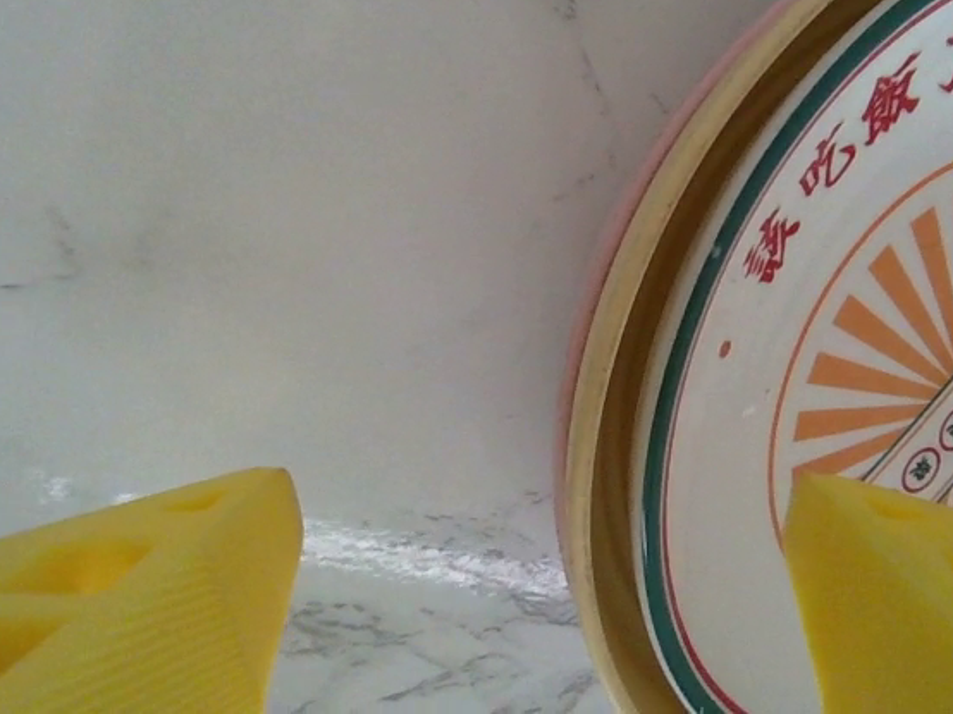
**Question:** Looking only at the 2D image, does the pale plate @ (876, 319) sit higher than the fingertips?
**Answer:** Yes.

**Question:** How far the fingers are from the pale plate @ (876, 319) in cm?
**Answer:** Approximately 8.2 cm.

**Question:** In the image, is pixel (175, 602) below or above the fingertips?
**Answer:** Below.

